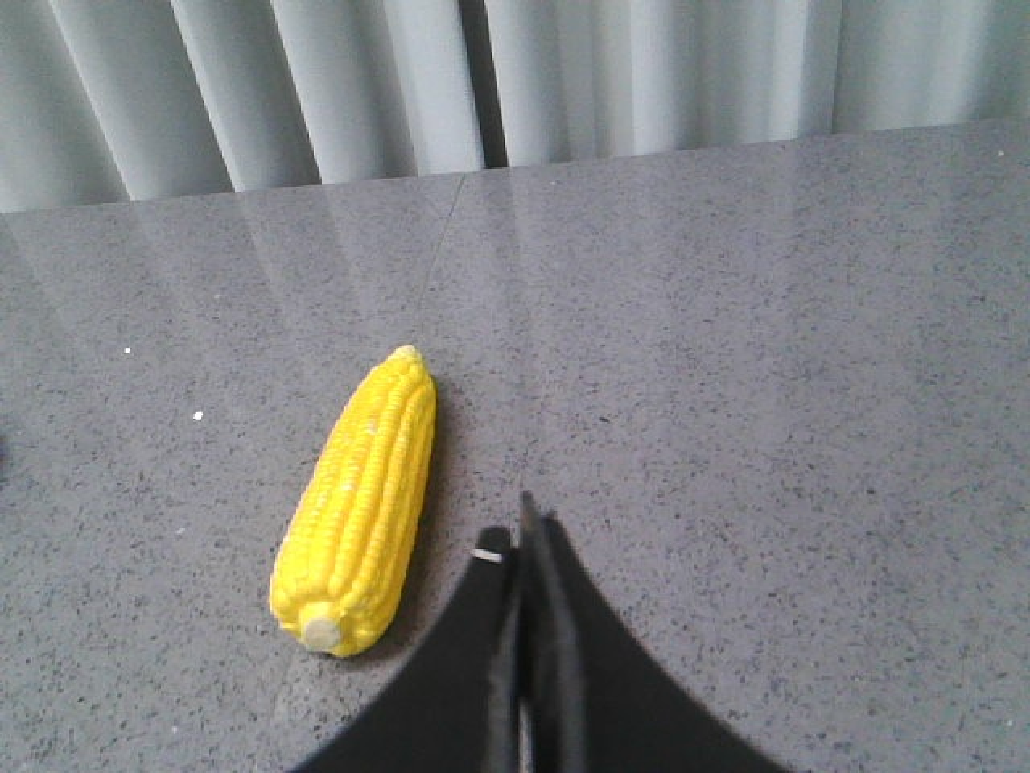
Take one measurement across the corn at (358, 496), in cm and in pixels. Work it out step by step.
Physical size ≈ 4.7 cm
Edge pixels: (310, 484), (419, 512)
Size in pixels = √((419 − 310)² + (512 − 484)²) = 113 px
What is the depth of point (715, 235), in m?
0.550
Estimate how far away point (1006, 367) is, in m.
0.395
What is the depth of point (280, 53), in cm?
70.4
